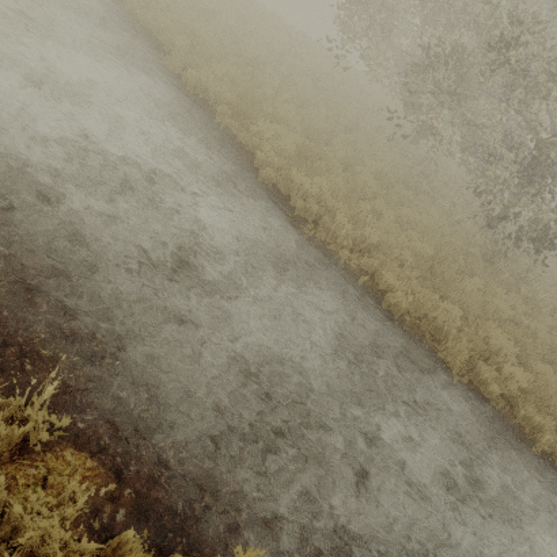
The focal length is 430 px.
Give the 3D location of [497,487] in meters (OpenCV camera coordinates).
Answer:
(3.19, 3.05, 6.05)

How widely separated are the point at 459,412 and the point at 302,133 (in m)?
8.89

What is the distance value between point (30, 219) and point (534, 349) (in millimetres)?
9191

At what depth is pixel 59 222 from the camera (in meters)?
5.32

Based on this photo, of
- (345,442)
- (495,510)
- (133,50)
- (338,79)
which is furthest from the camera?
(338,79)

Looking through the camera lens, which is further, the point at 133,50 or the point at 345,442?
the point at 133,50

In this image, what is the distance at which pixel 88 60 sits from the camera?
374 inches

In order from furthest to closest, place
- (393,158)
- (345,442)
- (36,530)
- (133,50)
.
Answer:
(393,158), (133,50), (345,442), (36,530)

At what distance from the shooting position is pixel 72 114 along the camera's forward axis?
748 cm

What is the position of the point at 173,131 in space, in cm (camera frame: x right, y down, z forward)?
(-212, -292, 909)

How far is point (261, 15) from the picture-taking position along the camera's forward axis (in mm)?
24548

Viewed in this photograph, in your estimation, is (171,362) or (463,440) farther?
(463,440)

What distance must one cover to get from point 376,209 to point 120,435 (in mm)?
9144

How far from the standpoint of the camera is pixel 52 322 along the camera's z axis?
4.18 m

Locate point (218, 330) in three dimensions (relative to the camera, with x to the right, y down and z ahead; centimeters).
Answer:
(-75, 67, 538)

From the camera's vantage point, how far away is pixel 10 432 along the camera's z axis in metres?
2.94

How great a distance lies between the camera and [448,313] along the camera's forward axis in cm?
854

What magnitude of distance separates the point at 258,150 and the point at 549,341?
8.67 m

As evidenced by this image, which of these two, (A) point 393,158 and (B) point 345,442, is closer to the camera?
(B) point 345,442

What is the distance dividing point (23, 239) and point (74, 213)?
92 cm

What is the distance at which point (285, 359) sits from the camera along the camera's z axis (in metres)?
5.67

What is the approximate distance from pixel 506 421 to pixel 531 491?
1312mm

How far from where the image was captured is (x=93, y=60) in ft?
31.5
